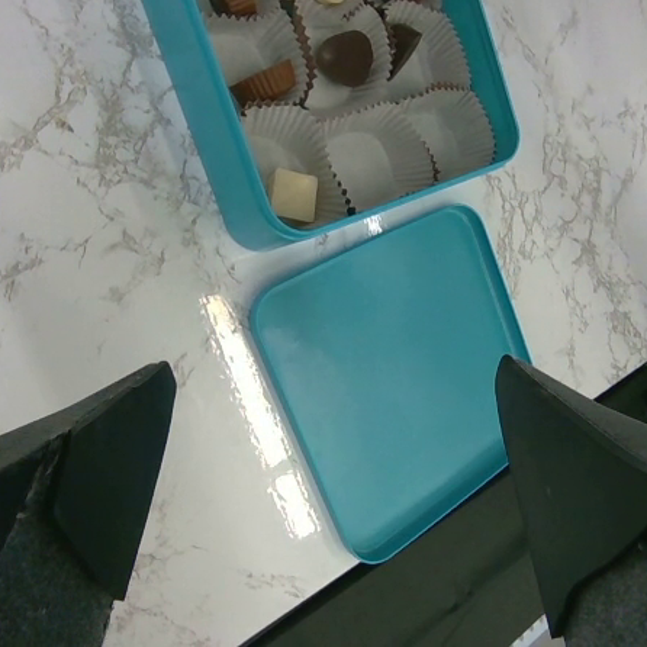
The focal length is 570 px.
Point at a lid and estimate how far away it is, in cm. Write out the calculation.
Location: (385, 341)
Opposite edges: (353, 248), (460, 500)
Apparent size = √((460 - 353)² + (500 - 248)²) = 274 px
True size ≈ 18.9 cm
Depth = focal length · true size / apparent size = 570 · 18.9 / 274 = 39.3 cm
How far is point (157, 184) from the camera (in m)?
0.31
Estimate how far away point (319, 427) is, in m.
0.35
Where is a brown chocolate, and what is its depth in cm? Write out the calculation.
Location: (344, 55)
Opposite edges: (344, 32), (344, 84)
Apparent size = 84 - 32 = 52 px
True size ≈ 3.0 cm
Depth = focal length · true size / apparent size = 570 · 3.0 / 52 = 32.9 cm
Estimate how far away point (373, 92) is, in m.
0.36
